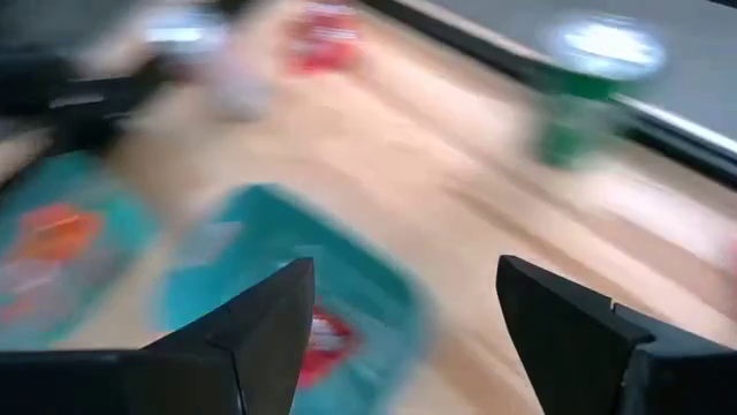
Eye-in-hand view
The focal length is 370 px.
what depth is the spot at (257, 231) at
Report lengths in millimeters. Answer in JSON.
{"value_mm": 350}

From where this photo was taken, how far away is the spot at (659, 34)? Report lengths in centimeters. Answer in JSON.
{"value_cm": 38.1}

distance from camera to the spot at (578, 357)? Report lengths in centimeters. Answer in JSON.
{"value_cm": 7.0}

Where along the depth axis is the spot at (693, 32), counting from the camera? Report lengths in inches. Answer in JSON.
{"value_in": 14.7}

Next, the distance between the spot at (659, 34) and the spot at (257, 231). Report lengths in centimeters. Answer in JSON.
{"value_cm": 45.1}

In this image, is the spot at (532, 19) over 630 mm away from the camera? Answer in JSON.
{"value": false}

